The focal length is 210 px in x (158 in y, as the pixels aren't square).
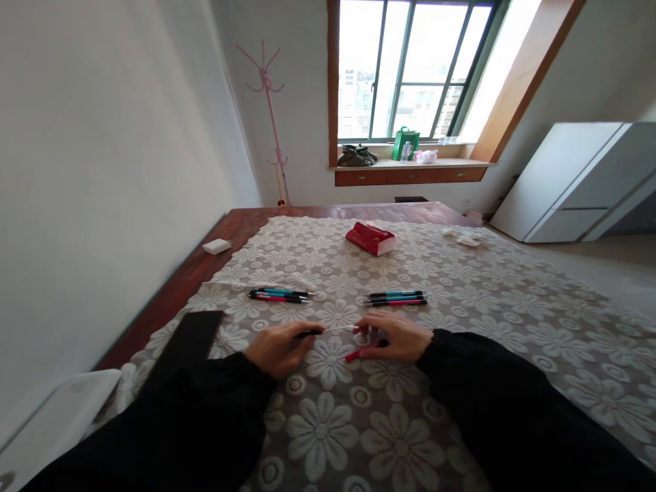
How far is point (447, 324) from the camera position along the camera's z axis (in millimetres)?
398

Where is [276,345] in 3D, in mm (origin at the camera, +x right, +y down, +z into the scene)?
(-72, 186, 302)

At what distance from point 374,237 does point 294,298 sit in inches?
11.97

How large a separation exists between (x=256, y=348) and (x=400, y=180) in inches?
78.10

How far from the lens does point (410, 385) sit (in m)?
0.31

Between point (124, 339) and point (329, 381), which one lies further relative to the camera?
point (124, 339)

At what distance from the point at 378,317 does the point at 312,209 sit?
72.0cm

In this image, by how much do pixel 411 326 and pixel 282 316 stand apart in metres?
0.24

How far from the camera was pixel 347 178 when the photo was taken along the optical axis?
6.106 ft

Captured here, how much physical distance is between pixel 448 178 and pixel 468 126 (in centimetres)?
77.6

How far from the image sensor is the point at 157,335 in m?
0.40

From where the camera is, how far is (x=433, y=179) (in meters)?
1.90

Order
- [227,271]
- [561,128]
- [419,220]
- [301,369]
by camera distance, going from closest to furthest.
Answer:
[301,369] < [227,271] < [419,220] < [561,128]

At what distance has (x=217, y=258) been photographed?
2.017ft

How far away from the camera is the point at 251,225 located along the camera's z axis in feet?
2.65

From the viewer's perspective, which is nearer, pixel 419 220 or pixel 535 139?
pixel 419 220

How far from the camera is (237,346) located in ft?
1.21

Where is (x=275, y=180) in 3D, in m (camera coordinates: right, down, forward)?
(-0.417, -0.682, 1.672)

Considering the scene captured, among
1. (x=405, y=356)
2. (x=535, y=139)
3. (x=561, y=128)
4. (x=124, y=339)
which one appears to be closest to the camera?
(x=405, y=356)

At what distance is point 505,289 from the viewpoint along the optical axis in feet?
1.56

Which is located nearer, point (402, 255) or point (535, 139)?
point (402, 255)

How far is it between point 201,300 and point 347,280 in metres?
0.33

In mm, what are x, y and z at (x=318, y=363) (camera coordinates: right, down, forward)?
(-15, 248, 340)
